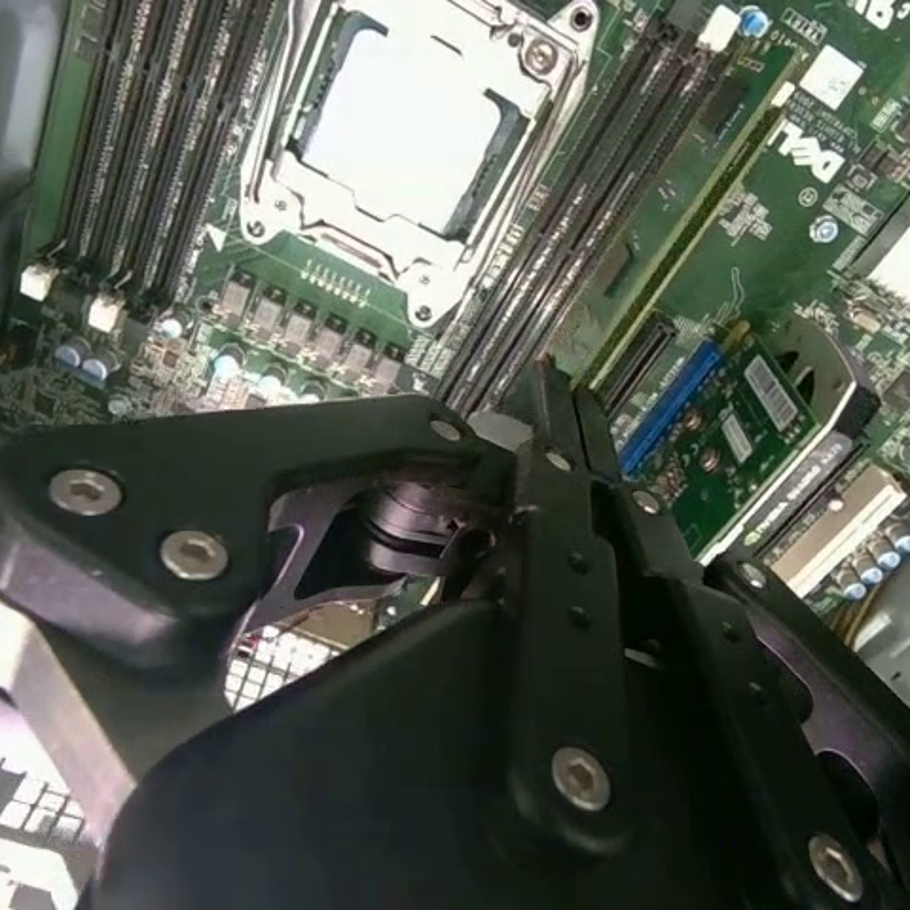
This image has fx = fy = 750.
How wide is the processor from the gripper's point of view?
(1) 7.4 cm
(2) 2.7 cm
(3) 1.6 cm
(4) 4.5 cm
-> (4) 4.5 cm
Estimate depth: the processor.
(1) 11.0 cm
(2) 37.7 cm
(3) 20.3 cm
-> (3) 20.3 cm
